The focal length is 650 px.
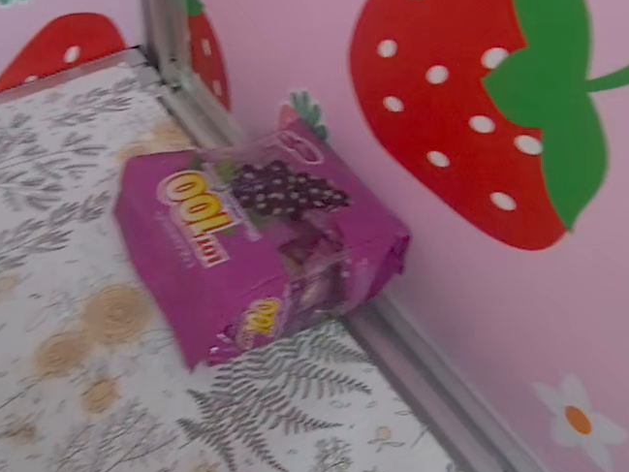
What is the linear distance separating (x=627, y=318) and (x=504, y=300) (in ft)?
0.278

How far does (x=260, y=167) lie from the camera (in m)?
0.438

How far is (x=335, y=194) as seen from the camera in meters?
0.443

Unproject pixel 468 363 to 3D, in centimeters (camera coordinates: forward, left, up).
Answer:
(45.3, -10.9, -8.5)

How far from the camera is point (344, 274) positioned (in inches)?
16.64

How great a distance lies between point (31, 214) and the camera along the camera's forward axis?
0.484 m

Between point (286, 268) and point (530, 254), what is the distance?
0.141 m

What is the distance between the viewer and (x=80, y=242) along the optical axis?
47.1 centimetres

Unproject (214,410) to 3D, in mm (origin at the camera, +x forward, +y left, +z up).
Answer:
(400, 60, -100)

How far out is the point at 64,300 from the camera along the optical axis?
44.1 cm

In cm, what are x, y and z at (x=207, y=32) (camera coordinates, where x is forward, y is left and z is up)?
(59.5, 9.4, 17.0)

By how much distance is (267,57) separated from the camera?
1.709 feet

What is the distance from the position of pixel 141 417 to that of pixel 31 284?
0.404ft

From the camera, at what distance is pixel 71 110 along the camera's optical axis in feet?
1.826

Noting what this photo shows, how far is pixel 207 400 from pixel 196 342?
0.037 meters

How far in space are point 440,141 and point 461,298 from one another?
0.104 m

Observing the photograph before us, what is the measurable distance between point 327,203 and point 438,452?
164mm

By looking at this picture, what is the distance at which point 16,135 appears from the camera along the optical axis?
53.4 cm
